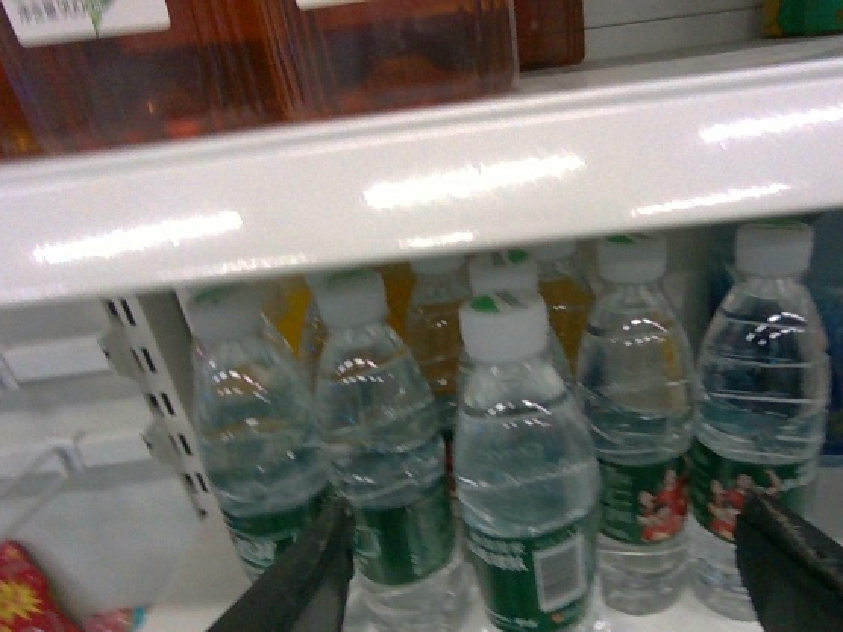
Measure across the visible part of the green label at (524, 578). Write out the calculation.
True size ≈ 4.8 cm
Edges: (479, 585), (593, 570)
Apparent size = √((593 - 479)² + (585 - 570)²) = 115 px
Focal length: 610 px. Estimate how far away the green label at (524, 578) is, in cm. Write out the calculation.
Distance from the camera = focal length × true size / apparent size = 610 × 4.8 / 115 = 25.5 cm
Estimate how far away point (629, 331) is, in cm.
28.6
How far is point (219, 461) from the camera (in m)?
0.301
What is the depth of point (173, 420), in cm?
57.8
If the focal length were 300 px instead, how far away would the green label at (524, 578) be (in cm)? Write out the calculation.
Distance from the camera = focal length × true size / apparent size = 300 × 4.8 / 115 = 12.5 cm
